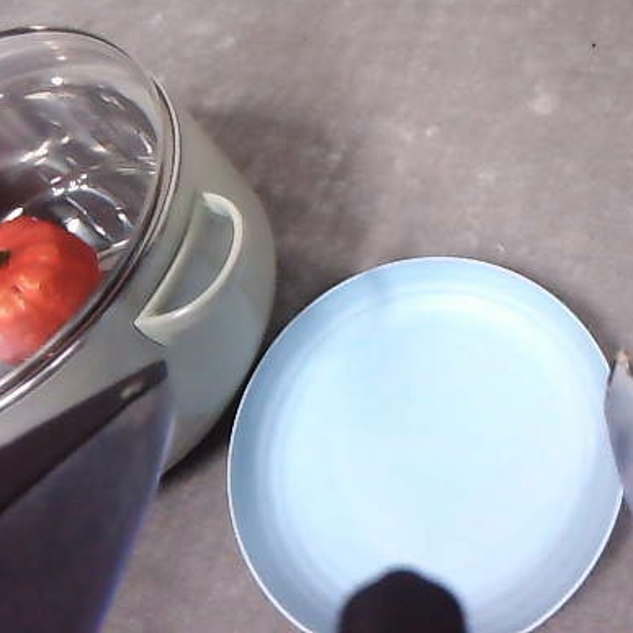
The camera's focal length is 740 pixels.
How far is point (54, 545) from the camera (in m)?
0.090
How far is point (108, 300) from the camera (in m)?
0.317
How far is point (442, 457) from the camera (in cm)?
37.6
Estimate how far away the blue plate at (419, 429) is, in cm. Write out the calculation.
Actual size ≈ 16.1 cm
Edge pixels: (425, 259), (425, 574)
Size in pixels = 574 − 259 = 315 px
Distance = focal length × actual size ÷ size in pixels = 740 × 16.1 ÷ 315 = 37.8 cm
